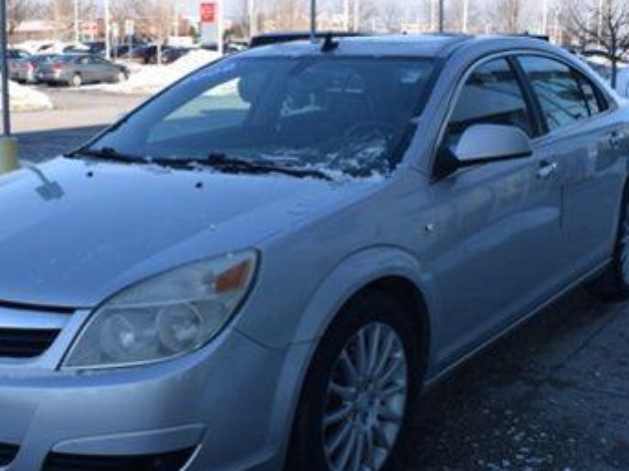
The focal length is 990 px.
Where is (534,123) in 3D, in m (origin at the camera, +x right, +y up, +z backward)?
(1.03, 0.53, -4.72)

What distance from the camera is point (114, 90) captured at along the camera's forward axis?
3728cm

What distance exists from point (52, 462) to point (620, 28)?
33479mm

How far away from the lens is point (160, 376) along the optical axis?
2.70 m

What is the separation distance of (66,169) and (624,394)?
265 cm

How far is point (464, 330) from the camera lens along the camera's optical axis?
4.00 meters

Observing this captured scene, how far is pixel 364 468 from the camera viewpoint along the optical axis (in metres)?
3.44

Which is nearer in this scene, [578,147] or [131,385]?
[131,385]

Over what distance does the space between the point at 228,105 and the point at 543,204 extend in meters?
1.51

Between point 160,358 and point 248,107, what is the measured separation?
1915 millimetres

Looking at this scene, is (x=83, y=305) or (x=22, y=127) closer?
(x=83, y=305)

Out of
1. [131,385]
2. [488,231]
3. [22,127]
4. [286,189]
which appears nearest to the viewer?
[131,385]

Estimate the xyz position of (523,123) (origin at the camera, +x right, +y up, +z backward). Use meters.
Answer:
(0.96, 0.52, -4.62)

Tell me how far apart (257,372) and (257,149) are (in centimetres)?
134

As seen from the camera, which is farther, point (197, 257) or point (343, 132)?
point (343, 132)

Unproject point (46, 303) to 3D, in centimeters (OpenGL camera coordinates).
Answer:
(-76, -19, -278)

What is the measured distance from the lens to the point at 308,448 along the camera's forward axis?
3105 mm

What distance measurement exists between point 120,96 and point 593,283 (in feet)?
97.3

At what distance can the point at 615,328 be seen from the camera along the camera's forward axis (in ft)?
18.1

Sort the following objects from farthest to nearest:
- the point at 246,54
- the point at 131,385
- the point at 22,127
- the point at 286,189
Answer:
1. the point at 22,127
2. the point at 246,54
3. the point at 286,189
4. the point at 131,385

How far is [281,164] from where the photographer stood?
3.76m

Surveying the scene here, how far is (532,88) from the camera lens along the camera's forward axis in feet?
15.8

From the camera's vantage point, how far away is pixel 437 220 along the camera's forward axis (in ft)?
12.2
